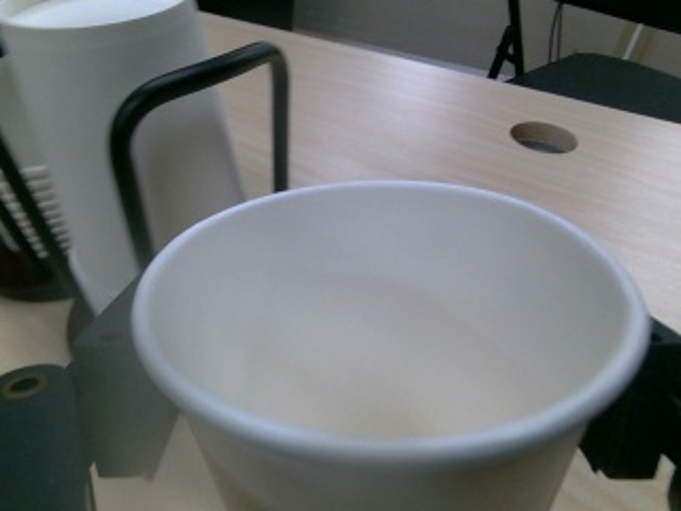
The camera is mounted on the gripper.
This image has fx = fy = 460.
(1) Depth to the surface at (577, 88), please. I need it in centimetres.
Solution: around 96.7 centimetres
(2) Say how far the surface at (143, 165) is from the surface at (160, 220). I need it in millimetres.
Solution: around 20 millimetres
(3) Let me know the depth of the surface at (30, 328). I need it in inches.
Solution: around 8.4 inches
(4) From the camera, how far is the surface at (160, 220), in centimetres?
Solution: around 14.7 centimetres
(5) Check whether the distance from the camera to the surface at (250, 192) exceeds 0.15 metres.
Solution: yes
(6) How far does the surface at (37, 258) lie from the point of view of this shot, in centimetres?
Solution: around 21.5 centimetres
